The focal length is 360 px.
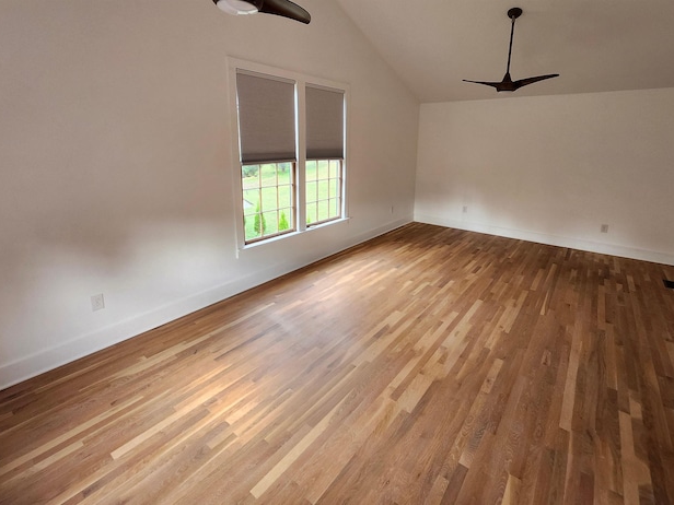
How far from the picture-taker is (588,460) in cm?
183

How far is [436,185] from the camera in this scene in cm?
672

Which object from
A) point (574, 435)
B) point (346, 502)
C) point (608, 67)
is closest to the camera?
point (346, 502)

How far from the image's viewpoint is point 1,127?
6.80 ft

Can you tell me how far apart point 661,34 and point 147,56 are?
4747 mm

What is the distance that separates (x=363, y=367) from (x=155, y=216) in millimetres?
2043

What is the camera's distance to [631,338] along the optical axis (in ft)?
9.80

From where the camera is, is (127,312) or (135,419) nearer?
(135,419)

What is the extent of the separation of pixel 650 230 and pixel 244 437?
18.9 feet

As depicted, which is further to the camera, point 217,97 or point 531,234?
point 531,234

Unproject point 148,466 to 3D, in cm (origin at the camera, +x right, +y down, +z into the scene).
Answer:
(-94, 106, 176)

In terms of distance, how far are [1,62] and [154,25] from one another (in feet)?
3.36

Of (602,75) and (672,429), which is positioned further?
(602,75)

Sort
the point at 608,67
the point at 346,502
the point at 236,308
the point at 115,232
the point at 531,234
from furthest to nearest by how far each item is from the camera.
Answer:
the point at 531,234 > the point at 608,67 > the point at 236,308 > the point at 115,232 > the point at 346,502

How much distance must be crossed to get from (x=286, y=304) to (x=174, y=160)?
1.64 metres

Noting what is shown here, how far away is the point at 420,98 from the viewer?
6.35 m

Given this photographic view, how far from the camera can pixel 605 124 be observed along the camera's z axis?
4.93 metres

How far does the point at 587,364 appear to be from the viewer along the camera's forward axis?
263cm

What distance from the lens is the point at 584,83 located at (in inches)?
186

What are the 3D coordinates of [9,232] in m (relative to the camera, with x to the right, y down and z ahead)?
(-2.03, -0.13, 2.20)

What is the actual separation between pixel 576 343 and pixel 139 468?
10.3 feet

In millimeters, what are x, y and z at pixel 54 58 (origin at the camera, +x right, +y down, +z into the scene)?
(-1760, -1208, 2209)

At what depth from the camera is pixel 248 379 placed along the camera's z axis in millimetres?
2410
